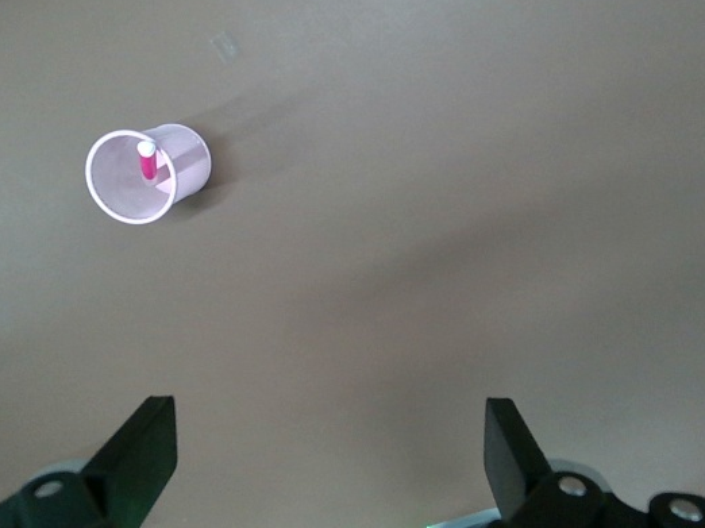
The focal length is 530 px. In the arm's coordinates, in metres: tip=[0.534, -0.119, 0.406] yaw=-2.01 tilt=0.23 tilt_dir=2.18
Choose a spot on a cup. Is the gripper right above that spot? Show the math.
Cup: pixel (188, 158)
Going straight down, the gripper lands at: (400, 159)
Offset right in the image ≈ -0.209 m
Offset up in the image ≈ 0.010 m
Image right, in the arm's axes = (cos(yaw), sin(yaw)) = (cos(-2.01), sin(-2.01)) = (-0.425, -0.905)
Image up, in the arm's axes = (-sin(yaw), cos(yaw)) = (0.905, -0.425)
Move = offset right × image right + offset up × image up = -0.209 × (-0.425, -0.905) + 0.010 × (0.905, -0.425) = (0.098, 0.185) m
Goal = tip + move = (0.534, -0.119) + (0.098, 0.185) = (0.632, 0.066) m
Distance to move = √(0.098² + 0.185²) = 0.209 m
Lined up (within 0.02 m)? 0.209 ≥ 0.02, so no
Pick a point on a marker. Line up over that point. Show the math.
Marker: pixel (147, 166)
Going straight down, the gripper lands at: (400, 159)
Offset right in the image ≈ -0.256 m
Offset up in the image ≈ 0.000 m
Image right, in the arm's axes = (cos(yaw), sin(yaw)) = (cos(-2.01), sin(-2.01)) = (-0.425, -0.905)
Image up, in the arm's axes = (-sin(yaw), cos(yaw)) = (0.905, -0.425)
Move = offset right × image right + offset up × image up = -0.256 × (-0.425, -0.905) + 0.000 × (0.905, -0.425) = (0.109, 0.232) m
Goal = tip + move = (0.534, -0.119) + (0.109, 0.232) = (0.643, 0.113) m
Distance to move = √(0.109² + 0.232²) = 0.256 m
Lined up before the move (within 0.02 m)? 0.256 ≥ 0.02, so no
